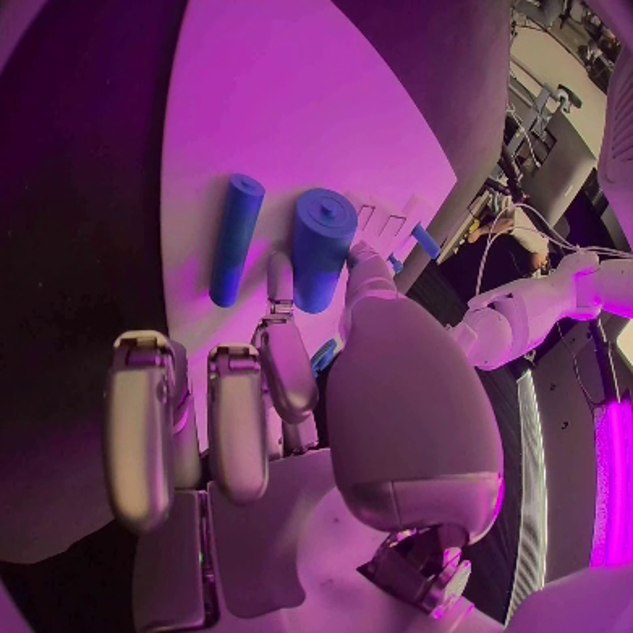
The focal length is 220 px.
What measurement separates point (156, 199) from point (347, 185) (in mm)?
106

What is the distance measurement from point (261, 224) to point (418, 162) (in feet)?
0.509

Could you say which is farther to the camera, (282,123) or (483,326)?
(483,326)

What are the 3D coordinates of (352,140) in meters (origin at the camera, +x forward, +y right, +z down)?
(0.104, 0.019, -0.078)

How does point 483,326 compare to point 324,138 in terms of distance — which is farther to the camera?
point 483,326

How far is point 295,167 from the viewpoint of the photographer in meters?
0.094

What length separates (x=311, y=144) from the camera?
0.091 m

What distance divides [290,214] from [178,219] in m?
0.060

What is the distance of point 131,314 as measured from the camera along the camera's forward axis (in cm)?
8.1

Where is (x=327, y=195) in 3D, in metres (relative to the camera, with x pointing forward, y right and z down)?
(0.113, 0.006, -0.053)

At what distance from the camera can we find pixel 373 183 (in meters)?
0.145

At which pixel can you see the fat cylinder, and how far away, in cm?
(322,251), 11.2 cm

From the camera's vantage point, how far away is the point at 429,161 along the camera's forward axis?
0.179 meters

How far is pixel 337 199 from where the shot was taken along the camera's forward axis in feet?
0.374

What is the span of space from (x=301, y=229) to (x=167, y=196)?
0.064 metres

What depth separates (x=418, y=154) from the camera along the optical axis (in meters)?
0.158

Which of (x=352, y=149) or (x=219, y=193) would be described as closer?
(x=219, y=193)

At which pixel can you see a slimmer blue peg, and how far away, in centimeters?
(233,240), 8.0 centimeters

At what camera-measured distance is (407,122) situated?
121 millimetres
